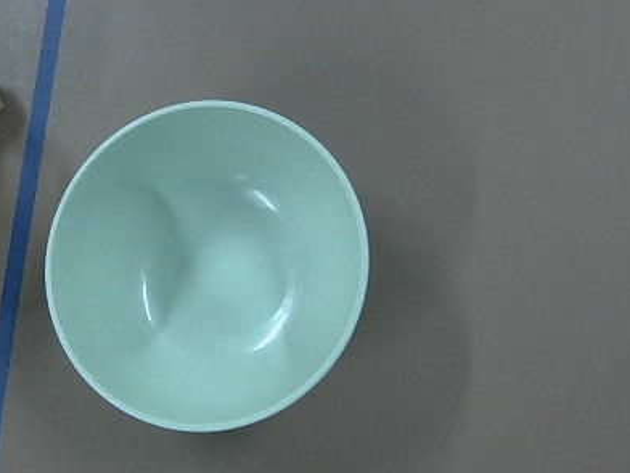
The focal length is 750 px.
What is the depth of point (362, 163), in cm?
35.3
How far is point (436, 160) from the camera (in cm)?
34.6
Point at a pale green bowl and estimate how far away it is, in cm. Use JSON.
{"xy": [209, 243], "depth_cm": 35.5}
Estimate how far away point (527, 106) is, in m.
0.34
